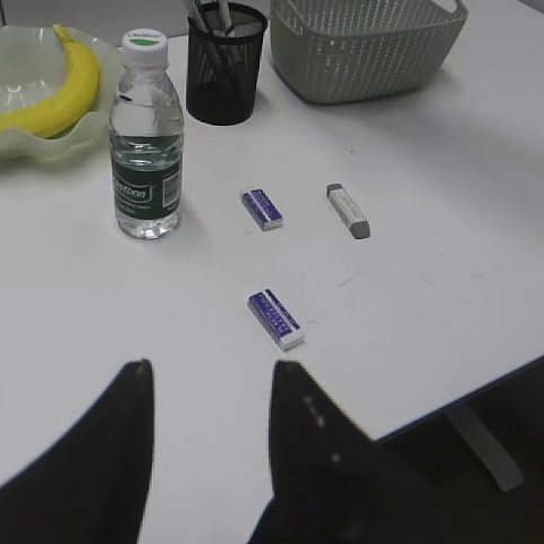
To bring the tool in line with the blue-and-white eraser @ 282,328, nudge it right.
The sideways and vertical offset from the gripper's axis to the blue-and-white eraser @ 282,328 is 60 millimeters to the right and 132 millimeters down.
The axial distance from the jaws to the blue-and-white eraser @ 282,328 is 270 millimeters.
